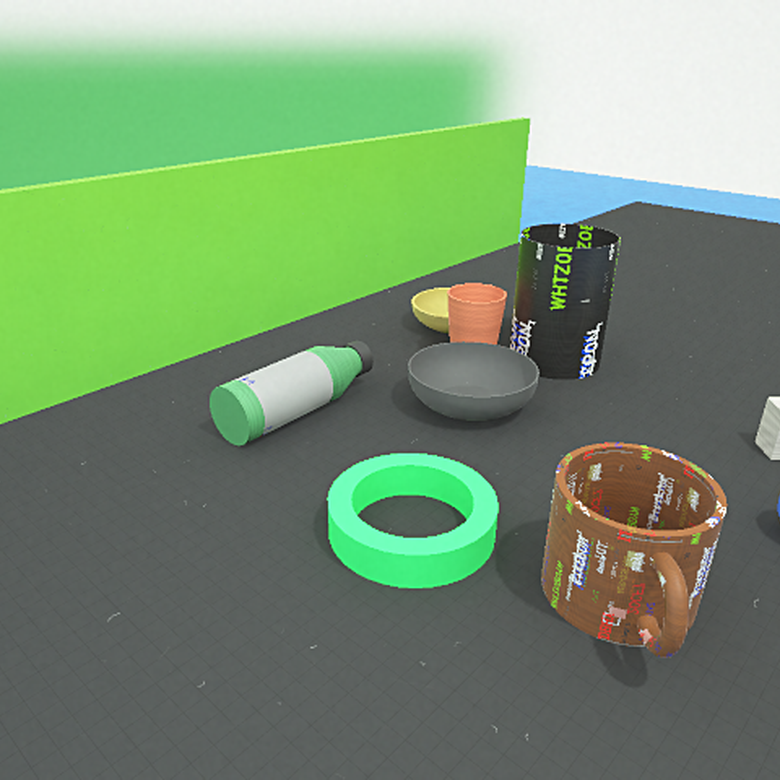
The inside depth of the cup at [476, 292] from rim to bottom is 65 mm.
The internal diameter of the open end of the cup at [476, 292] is 52 mm.
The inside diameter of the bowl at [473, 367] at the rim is 105 mm.
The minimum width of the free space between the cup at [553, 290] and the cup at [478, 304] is 9 mm.
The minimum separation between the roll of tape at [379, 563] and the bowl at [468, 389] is 71 mm.
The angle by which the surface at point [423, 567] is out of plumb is 0°.
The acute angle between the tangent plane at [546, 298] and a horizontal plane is 90°.
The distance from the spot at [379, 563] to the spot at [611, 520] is 130 mm.
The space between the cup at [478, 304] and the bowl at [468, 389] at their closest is 16 mm.
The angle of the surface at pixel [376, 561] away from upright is 0°.
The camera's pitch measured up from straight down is 63°.
